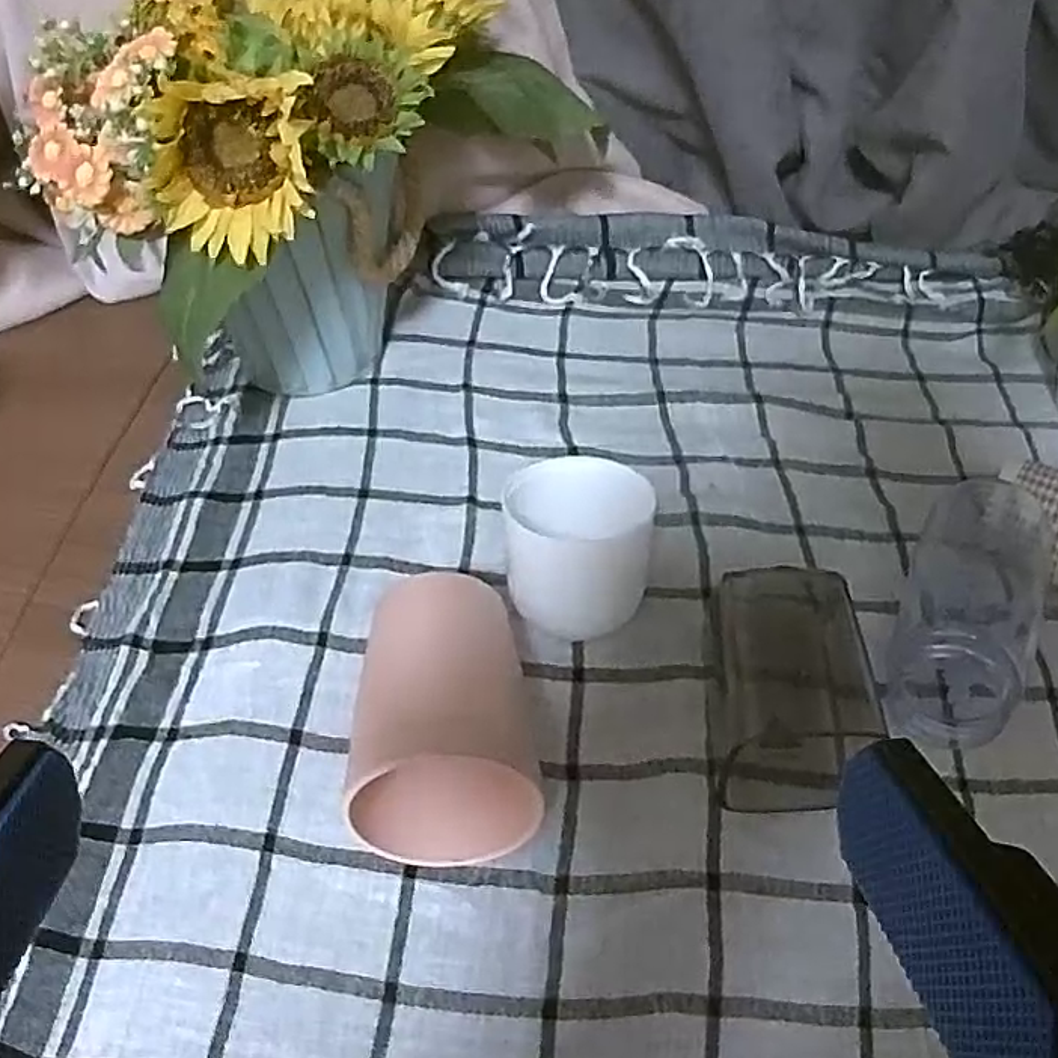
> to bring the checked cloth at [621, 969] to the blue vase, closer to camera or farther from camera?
Farther.
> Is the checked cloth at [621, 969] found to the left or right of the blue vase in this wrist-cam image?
Right.
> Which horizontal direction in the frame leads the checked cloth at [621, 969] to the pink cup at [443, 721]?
Left.
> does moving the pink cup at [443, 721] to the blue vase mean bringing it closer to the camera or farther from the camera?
Farther.
